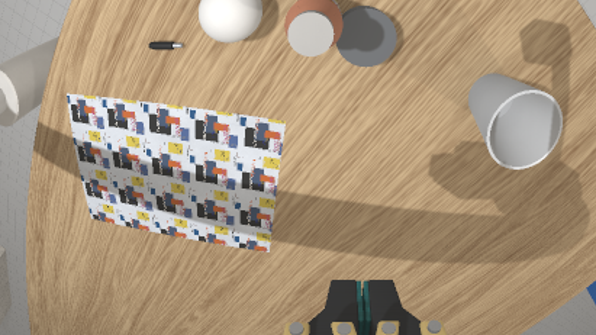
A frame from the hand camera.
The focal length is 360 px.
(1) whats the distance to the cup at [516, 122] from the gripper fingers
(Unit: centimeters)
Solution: 32.6cm.
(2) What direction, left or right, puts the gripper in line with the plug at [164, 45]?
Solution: Left.
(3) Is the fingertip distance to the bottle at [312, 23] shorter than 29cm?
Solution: Yes.
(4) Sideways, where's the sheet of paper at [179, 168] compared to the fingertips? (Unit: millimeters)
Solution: Left by 214mm.
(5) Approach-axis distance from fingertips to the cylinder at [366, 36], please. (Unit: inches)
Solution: 10.1in.
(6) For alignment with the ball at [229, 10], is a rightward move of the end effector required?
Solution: No.
